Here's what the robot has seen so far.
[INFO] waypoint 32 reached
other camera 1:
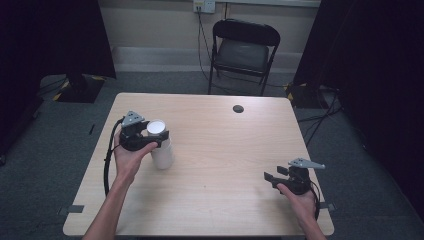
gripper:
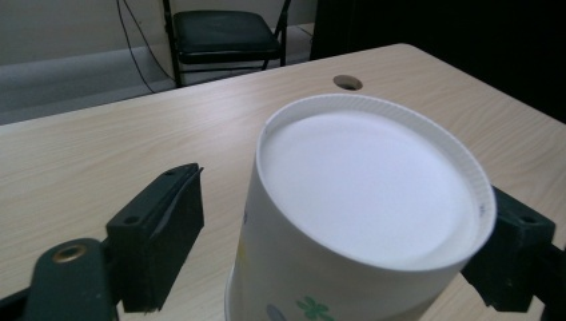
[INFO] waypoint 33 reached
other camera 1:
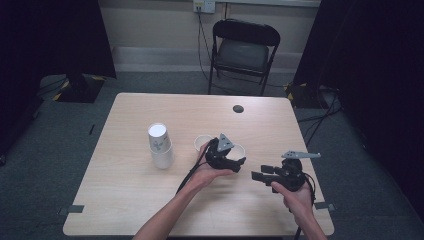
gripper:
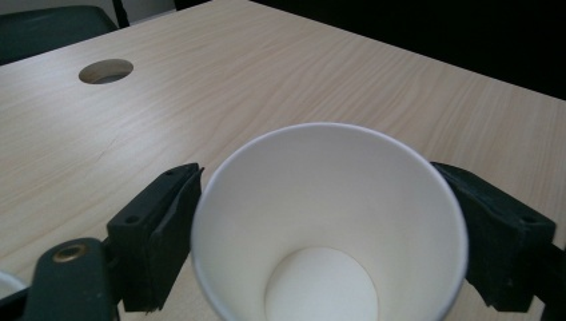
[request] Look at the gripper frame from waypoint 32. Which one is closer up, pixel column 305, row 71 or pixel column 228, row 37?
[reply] Pixel column 305, row 71
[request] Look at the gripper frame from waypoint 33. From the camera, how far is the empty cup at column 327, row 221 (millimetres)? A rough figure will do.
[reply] 116 millimeters
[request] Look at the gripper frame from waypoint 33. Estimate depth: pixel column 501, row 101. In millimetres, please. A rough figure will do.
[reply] 266 millimeters
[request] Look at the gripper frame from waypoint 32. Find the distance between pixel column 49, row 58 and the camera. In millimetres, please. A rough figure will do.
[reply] 1111 millimeters
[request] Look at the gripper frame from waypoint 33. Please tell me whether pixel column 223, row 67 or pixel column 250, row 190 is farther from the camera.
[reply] Pixel column 223, row 67
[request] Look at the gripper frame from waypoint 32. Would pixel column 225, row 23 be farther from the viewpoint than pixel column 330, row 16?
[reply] Nope
